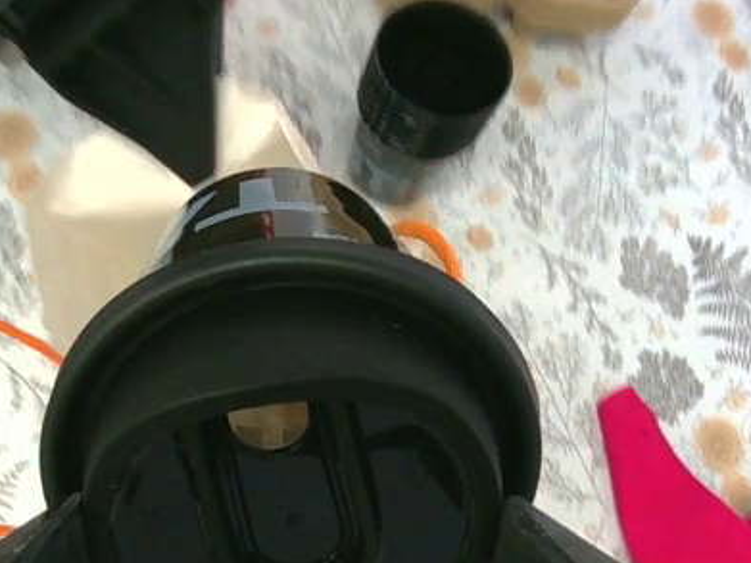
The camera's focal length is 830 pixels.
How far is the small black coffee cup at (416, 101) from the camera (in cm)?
52.4
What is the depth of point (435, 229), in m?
0.630
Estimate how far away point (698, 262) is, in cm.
66.3
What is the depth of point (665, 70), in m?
0.705
